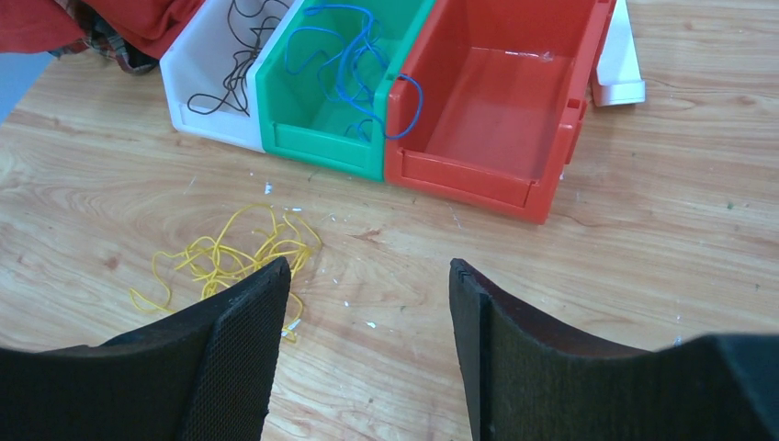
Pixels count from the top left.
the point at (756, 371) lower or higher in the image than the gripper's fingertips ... lower
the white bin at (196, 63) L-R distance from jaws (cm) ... left: 18.3
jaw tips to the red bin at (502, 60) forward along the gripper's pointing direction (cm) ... 25.9
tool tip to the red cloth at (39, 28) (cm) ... 38.5
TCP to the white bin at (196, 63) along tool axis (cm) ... 28.6
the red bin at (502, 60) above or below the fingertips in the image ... above
